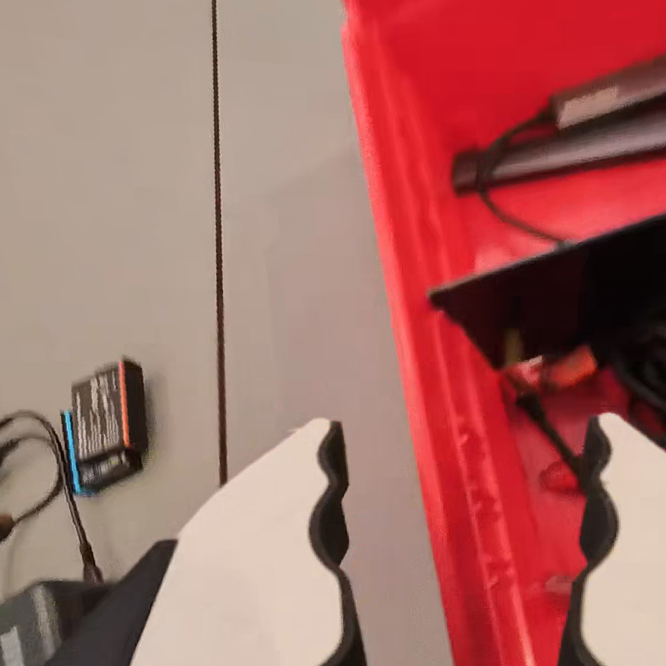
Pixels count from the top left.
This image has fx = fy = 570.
Estimate how far from the lens the red bin at x=519, y=12 is. I need it in centimetres. Reply in plain English.

Its depth is about 27.1 cm.

How much distance lies between the point at x=415, y=232 and the red bin at x=519, y=12, point to point in centimetres? Reply in plain English.

12.5 cm

Need depth of the point at x=98, y=168 from the camera. I need it in centimetres. Reply in plain English.

49.1 cm or so.

Looking at this photo, what's the depth of the point at x=165, y=60 in centimetres? Reply in plain English.

50.2 cm or so.

I'd like to know the distance between the point at x=565, y=657 and the point at x=496, y=514. I need it in centimetres. Reply in plain English.

It comes to 12.5 cm.

Check which of the point at x=290, y=366 and the point at x=248, y=210 is farther from the camera. Reply in plain English.

The farther one is the point at x=248, y=210.

what is distance of the point at x=496, y=514 to the camera
I need it in centimetres. Reply in plain English.

It's about 18.0 cm away.

Estimate the distance between the camera and the point at x=565, y=657. I need it in centimetres. Reply in plain English.

About 6.0 cm from the camera.

